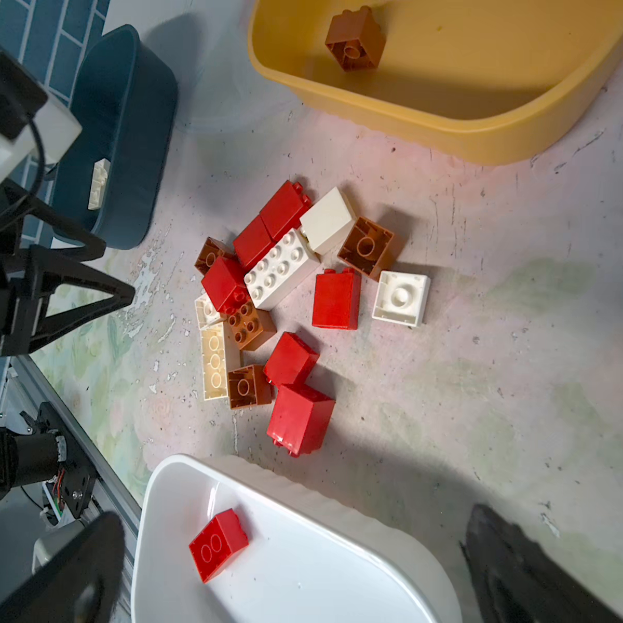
Is the brown lego located at x=354, y=40 higher or lower than the gripper's aim point in the wrist camera, and by what distance in millimetres?

up 145

How far is the yellow tub located at x=493, y=72 from the end of the gripper fingers in millimetres? Number only.

277

Is the red lego located at x=219, y=541 higher or lower than the gripper's aim point in the wrist camera, and by what distance in millimetres?

down 199

Camera-to-brown lego located at x=354, y=40 range in millimetres? Number only.

259

Figure out whether the brown lego located at x=354, y=40 lies left or right of the hand.

right

Is the red lego located at x=219, y=541 further left than the gripper is? (Y/N)

Y

